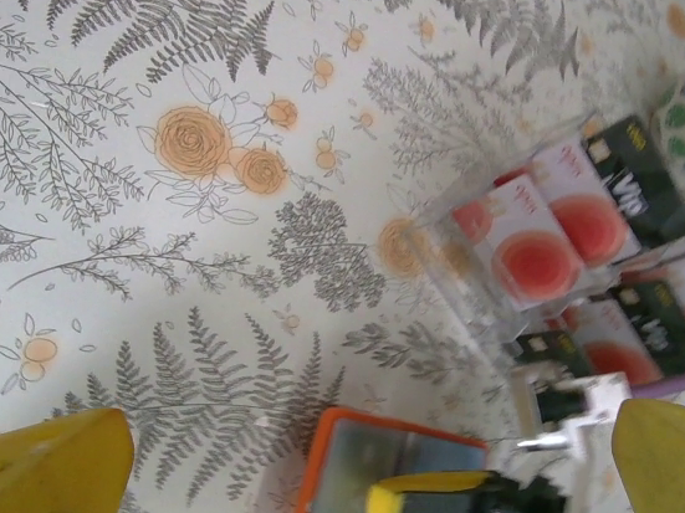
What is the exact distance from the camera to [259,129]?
0.289m

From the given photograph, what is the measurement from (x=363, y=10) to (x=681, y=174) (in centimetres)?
37.2

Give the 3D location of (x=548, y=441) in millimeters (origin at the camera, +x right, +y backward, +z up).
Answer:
(95, -220, -86)

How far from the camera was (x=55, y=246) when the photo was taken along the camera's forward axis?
240 mm

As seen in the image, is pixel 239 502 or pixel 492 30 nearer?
pixel 239 502

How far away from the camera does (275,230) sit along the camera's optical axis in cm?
28.9

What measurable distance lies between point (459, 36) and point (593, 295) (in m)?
0.214

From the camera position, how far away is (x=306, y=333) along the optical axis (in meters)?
0.291

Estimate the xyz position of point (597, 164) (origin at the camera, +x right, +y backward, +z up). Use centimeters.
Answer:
(15.4, -28.3, 5.5)

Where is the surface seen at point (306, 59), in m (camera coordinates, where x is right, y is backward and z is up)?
(-0.023, -0.306, 0.126)

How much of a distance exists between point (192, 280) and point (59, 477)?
0.194 m

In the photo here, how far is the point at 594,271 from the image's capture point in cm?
30.2

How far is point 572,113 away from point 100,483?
1.433 feet

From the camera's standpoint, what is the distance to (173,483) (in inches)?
9.98

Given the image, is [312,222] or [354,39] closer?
[312,222]

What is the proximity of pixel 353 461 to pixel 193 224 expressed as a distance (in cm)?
16.3

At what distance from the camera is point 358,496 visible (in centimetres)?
27.9

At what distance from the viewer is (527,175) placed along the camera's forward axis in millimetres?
283

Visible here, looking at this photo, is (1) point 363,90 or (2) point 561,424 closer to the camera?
(2) point 561,424

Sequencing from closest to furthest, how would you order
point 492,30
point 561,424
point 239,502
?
point 561,424 < point 239,502 < point 492,30

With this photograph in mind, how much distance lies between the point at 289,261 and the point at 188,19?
0.150 m

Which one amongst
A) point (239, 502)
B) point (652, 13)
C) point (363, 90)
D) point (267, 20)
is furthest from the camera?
point (652, 13)

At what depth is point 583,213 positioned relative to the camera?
288mm
